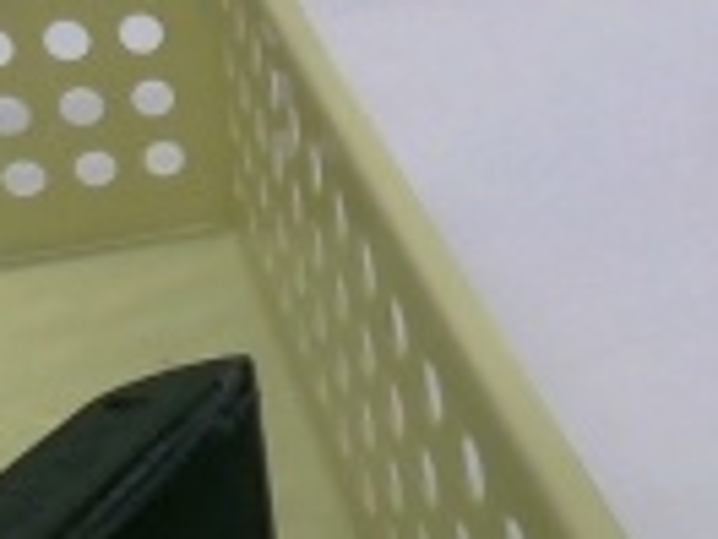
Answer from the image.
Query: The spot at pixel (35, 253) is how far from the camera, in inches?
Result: 11.9
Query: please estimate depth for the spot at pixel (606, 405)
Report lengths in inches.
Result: 9.9
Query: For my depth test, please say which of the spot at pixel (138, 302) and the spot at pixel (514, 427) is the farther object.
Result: spot at pixel (138, 302)
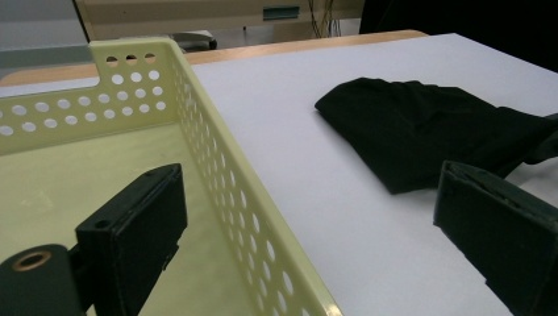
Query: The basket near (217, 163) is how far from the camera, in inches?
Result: 6.7
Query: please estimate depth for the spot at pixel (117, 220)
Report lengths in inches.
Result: 2.4
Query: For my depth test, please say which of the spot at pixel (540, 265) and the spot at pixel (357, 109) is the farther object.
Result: spot at pixel (357, 109)
